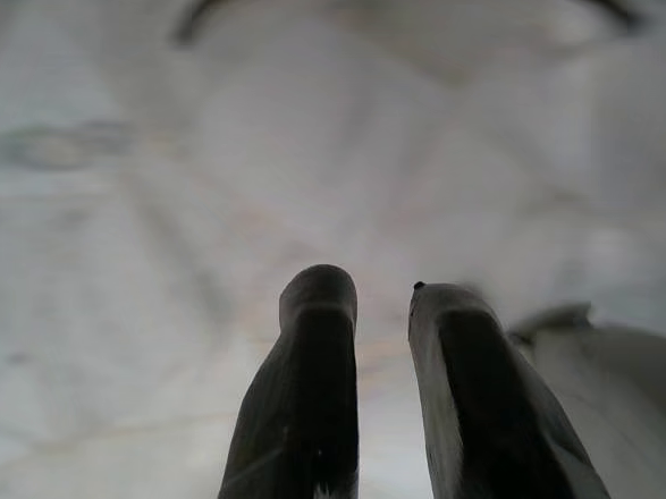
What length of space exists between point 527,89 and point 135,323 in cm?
74.5

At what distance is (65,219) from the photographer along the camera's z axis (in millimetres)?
806

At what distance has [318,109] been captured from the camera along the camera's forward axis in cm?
75.9

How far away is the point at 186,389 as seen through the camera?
756 millimetres

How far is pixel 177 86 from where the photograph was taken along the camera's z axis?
0.770 metres

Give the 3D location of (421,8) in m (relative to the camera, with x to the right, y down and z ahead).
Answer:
(0.146, -0.400, 0.761)

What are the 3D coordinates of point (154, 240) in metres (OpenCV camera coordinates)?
(-0.293, -0.014, 0.772)

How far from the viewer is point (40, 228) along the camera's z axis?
2.680ft

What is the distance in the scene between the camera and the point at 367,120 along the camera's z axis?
2.472ft

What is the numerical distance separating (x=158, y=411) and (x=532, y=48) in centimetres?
85.1

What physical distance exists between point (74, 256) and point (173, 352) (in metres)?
0.242

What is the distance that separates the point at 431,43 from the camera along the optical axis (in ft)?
2.485

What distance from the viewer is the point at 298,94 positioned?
762mm

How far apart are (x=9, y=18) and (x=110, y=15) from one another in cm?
20.2

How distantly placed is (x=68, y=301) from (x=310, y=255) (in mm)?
432

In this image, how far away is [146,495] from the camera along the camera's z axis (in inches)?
30.48

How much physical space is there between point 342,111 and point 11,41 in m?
0.607

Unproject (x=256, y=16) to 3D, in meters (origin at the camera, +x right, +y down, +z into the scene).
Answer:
(-0.126, -0.386, 0.766)
